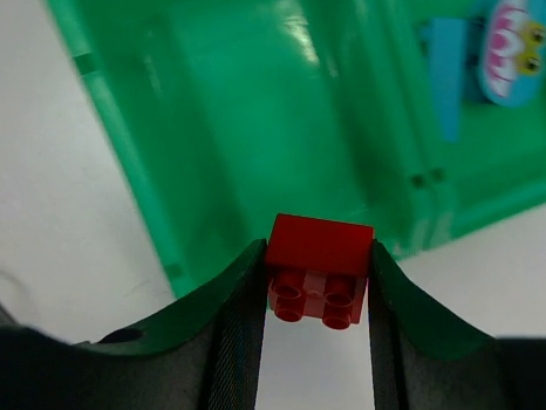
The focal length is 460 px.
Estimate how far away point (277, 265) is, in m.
0.131
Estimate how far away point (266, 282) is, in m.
0.135
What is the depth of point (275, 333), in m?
0.293
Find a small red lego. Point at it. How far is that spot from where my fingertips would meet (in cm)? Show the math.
Where the fingertips would meet: at (318, 249), depth ~ 14.9 cm
Small red lego: at (316, 257), depth ~ 13.1 cm
Ahead = object depth - fingertip depth = 13.1 - 14.9 = -1.8 cm
Right of the fingertips ~ 0.0 cm
Down from the fingertips ~ 0.0 cm
Distance = sqrt(ahead**2 + right**2 + down**2) = sqrt((-1.8)**2 + 0.0**2 + 0.0**2) = 1.8 cm
